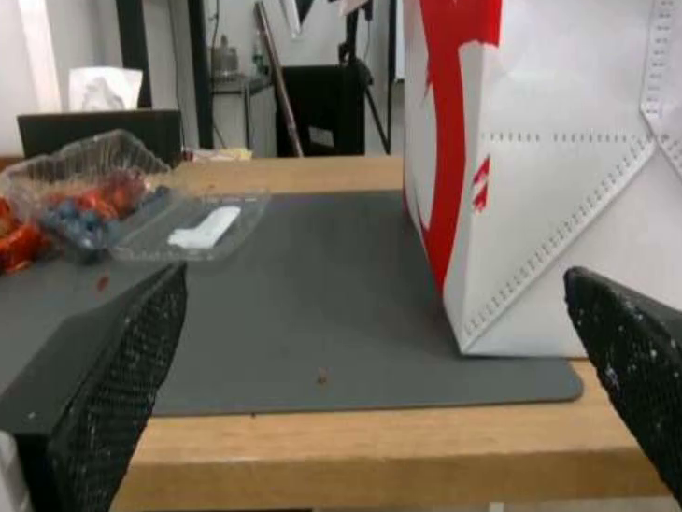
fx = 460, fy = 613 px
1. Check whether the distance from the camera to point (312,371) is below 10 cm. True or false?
False
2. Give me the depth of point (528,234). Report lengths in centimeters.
About 24.1 cm
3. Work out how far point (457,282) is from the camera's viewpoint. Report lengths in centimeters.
About 26.4 cm
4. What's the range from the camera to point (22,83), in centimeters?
About 76.8 cm
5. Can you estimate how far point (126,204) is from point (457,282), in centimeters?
About 40.4 cm
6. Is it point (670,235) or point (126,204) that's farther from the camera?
Point (126,204)
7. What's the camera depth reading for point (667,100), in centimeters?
About 22.4 cm
